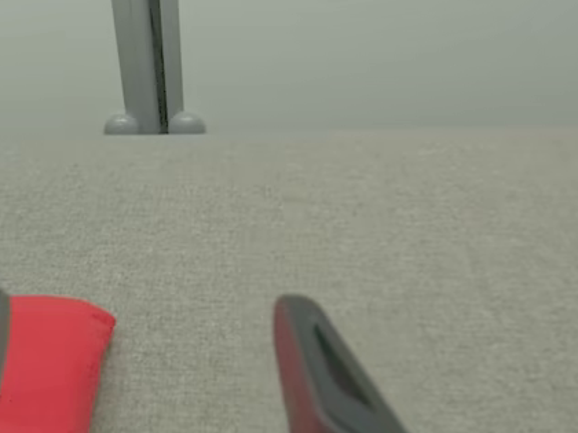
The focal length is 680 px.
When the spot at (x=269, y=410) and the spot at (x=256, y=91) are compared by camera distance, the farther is the spot at (x=256, y=91).
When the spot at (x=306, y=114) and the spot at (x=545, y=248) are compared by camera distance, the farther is the spot at (x=306, y=114).
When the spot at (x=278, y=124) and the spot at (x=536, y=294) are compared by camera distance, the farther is the spot at (x=278, y=124).
